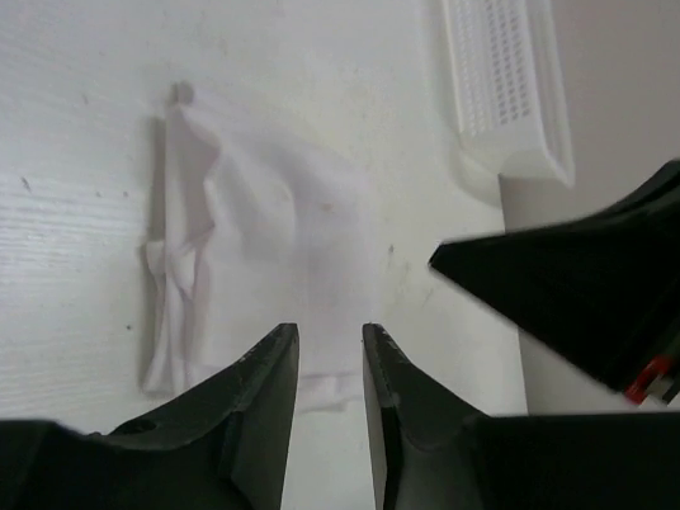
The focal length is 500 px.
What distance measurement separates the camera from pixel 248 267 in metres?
0.27

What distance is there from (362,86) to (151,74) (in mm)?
227

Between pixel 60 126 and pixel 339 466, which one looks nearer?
pixel 60 126

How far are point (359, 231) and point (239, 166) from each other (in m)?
0.12

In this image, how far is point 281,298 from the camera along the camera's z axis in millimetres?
297

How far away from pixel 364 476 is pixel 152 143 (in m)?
0.27

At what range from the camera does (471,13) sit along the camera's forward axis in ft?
2.08

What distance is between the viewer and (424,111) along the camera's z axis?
1.837ft

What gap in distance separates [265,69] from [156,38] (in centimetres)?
8.7

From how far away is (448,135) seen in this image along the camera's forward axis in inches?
24.13

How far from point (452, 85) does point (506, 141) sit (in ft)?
0.36

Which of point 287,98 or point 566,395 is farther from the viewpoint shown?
point 566,395

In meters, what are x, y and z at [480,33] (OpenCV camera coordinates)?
(0.175, -0.275, 0.624)

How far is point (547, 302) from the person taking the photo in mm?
198

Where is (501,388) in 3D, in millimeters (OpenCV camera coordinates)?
(216, 178, 648)

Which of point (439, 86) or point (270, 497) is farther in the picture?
point (439, 86)

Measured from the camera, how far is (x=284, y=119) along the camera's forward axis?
0.35 m

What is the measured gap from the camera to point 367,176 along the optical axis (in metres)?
0.43

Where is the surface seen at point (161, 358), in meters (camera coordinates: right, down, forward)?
(-0.085, 0.050, 0.235)

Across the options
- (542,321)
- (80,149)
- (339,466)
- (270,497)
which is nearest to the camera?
(270,497)

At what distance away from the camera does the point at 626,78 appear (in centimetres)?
72.7

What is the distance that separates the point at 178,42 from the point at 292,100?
0.10 metres

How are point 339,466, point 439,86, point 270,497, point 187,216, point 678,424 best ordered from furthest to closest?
point 439,86, point 339,466, point 187,216, point 270,497, point 678,424
